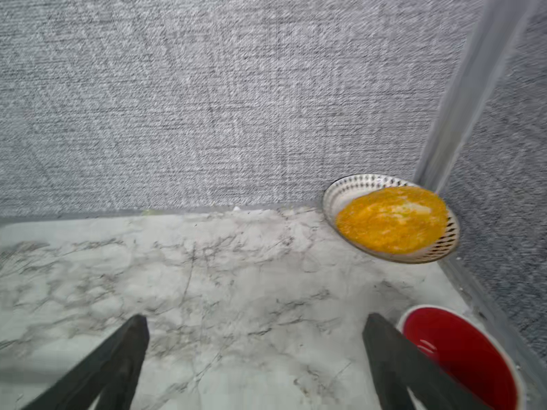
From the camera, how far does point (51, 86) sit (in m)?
0.341

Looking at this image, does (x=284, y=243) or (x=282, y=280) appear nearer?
(x=282, y=280)

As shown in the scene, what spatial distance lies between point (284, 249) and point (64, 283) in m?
0.371

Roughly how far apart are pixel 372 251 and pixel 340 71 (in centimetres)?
25.2

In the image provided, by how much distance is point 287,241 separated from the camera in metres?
0.417

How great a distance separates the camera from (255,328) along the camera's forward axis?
1.000ft

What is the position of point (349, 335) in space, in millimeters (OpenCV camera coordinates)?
(94, 153, 300)

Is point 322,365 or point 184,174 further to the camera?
point 184,174

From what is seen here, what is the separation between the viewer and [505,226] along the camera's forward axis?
36.0 cm

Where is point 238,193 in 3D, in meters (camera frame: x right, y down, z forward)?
(-0.071, -0.022, 0.451)

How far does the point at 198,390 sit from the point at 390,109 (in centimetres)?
44.5

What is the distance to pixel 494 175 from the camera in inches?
14.67

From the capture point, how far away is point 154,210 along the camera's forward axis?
0.472 meters

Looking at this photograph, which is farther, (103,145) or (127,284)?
(103,145)

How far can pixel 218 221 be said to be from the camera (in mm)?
460

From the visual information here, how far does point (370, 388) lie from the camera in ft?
0.854

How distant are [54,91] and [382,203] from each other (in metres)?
0.550
